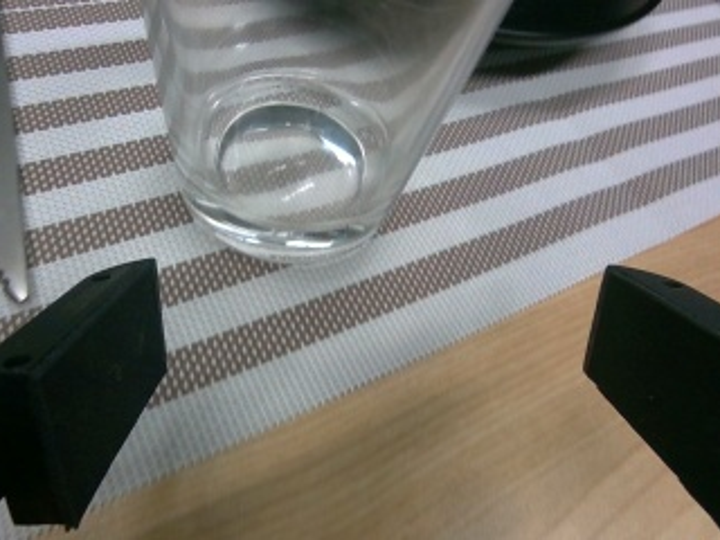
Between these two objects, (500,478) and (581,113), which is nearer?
(500,478)

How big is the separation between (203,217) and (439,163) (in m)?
0.08

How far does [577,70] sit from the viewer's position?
8.32 inches

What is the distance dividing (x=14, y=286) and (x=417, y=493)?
10.6 centimetres

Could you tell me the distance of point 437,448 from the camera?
0.389 feet

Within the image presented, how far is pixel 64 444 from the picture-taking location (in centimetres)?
6.1

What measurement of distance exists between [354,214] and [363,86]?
5.5 cm

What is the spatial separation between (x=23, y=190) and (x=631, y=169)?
0.661ft

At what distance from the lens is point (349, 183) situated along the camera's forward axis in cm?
15.3

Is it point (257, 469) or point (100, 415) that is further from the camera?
point (257, 469)

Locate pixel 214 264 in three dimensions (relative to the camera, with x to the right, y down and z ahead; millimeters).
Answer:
(-39, -2, 129)

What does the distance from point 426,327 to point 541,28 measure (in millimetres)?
125

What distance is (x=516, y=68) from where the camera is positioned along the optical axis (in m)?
0.20

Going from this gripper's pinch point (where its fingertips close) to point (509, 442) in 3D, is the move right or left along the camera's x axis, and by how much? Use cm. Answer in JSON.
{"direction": "right", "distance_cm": 3.4}

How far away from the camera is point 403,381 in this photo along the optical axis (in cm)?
12.5

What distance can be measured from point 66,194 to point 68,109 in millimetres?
32

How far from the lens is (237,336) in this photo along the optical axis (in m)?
0.12

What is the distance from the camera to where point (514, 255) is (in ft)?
0.50

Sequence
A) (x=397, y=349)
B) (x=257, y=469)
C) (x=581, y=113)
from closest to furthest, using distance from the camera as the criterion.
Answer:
(x=257, y=469) < (x=397, y=349) < (x=581, y=113)

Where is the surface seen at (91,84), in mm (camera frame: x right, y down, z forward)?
(-85, -59, 149)

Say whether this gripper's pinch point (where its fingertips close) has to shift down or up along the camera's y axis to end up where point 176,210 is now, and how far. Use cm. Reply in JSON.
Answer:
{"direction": "up", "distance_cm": 2.4}

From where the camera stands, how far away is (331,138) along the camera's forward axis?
160mm

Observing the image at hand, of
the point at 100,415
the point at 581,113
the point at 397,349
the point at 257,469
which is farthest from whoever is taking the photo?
the point at 581,113

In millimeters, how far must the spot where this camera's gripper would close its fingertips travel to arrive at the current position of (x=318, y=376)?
24

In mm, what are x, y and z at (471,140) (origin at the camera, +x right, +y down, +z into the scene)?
(39, -46, 175)

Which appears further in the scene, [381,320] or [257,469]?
[381,320]

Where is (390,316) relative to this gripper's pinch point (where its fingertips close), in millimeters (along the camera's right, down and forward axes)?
(5, 5, 19)
